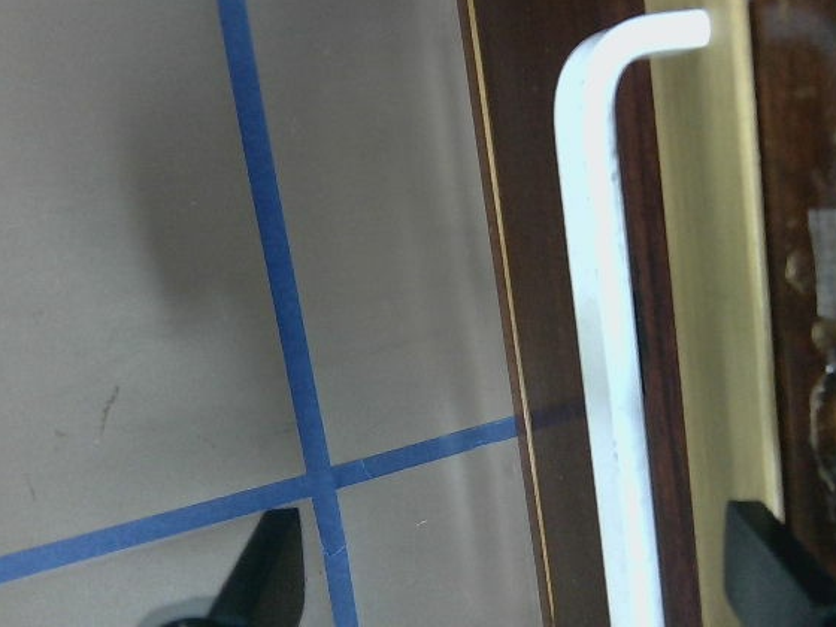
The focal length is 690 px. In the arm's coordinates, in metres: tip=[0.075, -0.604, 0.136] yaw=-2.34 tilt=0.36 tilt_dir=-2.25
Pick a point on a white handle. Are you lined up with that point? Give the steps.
White handle: at (585, 126)
Where the gripper would land: (372, 387)
Gap right in the image: about 0.008 m
Gap up in the image: about 0.088 m
Image right, in the arm's axes = (cos(yaw), sin(yaw)) = (cos(-2.34), sin(-2.34)) = (-0.696, -0.718)
Image up, in the arm's axes = (-sin(yaw), cos(yaw)) = (0.718, -0.696)
Move = gap right * image right + gap up * image up = 0.008 * (-0.696, -0.718) + 0.088 * (0.718, -0.696) = (0.058, -0.067) m
Target = tip + move = (0.075, -0.604) + (0.058, -0.067) = (0.133, -0.671) m
Length of the move = sqrt(0.058^2 + (-0.067)^2) = 0.089 m
Lined up (within 0.02 m)? 0.089 >= 0.02, so no
